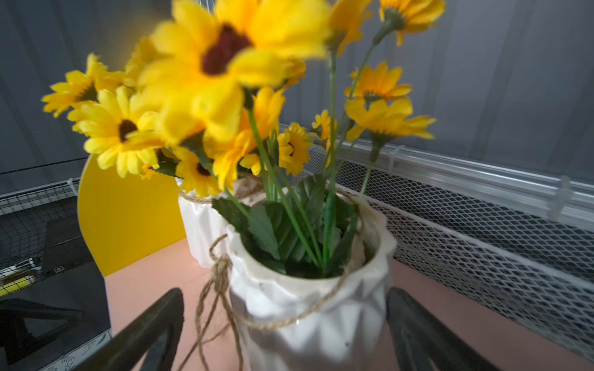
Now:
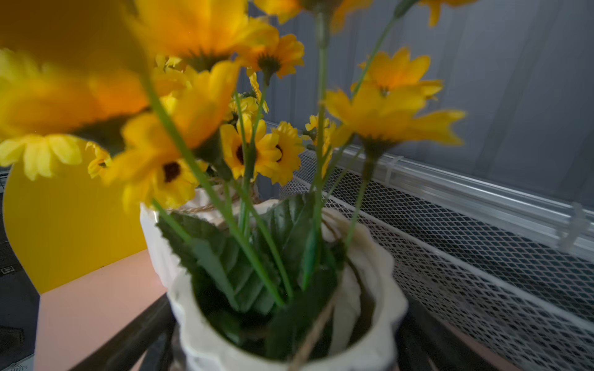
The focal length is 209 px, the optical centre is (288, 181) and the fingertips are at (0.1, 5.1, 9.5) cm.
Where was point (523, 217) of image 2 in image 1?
[515, 192]
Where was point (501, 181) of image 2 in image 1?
[496, 161]
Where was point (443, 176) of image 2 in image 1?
[442, 161]
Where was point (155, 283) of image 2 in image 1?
[194, 265]
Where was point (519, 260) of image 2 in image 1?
[514, 231]
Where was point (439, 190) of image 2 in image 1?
[437, 173]
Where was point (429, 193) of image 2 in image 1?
[428, 177]
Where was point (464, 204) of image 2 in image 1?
[461, 185]
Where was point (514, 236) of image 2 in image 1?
[508, 210]
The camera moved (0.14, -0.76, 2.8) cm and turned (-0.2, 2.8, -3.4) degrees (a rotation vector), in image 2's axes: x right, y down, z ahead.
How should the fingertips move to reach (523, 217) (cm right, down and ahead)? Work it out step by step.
Match in image 1: (515, 192)
Lens distortion: small
With the camera's turn undone = (515, 192) rotated by (0.2, -2.8, 3.4) degrees = (493, 203)
Shift in x = 493 - 523 = -30 px
Pixels from centre = 493 - 288 = 205 px
Depth = (focal length · move right - pixels from centre · move ahead) / shift = (209 · 0.14 - 205 · 2.8) / (-30) = (29.26 - 574) / (-30) = -544.74 / (-30) = 18.2 cm
Right of the camera ≈ 20.6 cm
Down from the camera ≈ 2.9 cm
Offset = (right, down, depth) - fingertips = (20.6, 2.9, 18.2) - (0.1, 5.1, 9.5) = (20.5, -2.2, 8.7) cm
Between the fingers? no
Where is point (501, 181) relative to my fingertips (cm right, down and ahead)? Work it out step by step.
Match in image 1: (496, 161)
Lens distortion: small
With the camera's turn undone = (496, 161) rotated by (0.2, -2.8, 3.4) degrees = (477, 173)
Shift in x = 477 - 501 = -24 px
Pixels from centre = 477 - 288 = 189 px
Depth = (focal length · move right - pixels from centre · move ahead) / shift = (209 · 0.14 - 189 · 2.8) / (-24) = (29.26 - 529.2) / (-24) = -499.94 / (-24) = 20.8 cm
Right of the camera ≈ 21.4 cm
Down from the camera ≈ -0.1 cm
Offset = (right, down, depth) - fingertips = (21.4, -0.1, 20.8) - (0.1, 5.1, 9.5) = (21.3, -5.2, 11.3) cm
Between the fingers? no
